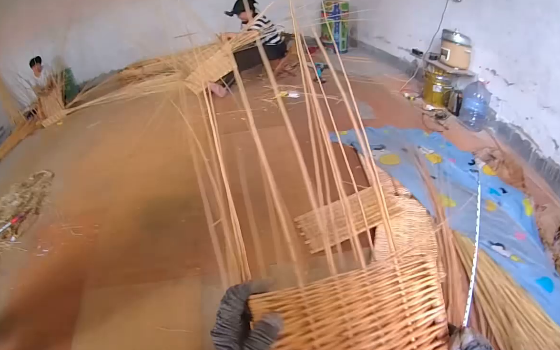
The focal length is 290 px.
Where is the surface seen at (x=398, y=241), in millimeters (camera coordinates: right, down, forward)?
(459, 241, 1044)

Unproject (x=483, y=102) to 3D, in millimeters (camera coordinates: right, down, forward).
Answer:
(1446, -582, 1687)

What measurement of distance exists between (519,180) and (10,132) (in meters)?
5.070

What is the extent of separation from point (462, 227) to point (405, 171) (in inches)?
15.49

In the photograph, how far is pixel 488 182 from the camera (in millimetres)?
1252

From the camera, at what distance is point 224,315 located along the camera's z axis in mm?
273

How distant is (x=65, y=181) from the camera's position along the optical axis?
5.392ft

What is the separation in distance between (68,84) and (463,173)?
3687 millimetres

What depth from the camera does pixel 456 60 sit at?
1758 mm

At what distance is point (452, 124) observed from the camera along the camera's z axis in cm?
185.5

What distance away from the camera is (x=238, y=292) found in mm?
287

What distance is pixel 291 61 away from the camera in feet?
7.982

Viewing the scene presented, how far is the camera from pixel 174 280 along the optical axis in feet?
3.387

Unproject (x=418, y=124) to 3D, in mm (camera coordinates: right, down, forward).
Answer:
(980, -390, 1913)

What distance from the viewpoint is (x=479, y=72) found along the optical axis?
1.675 m
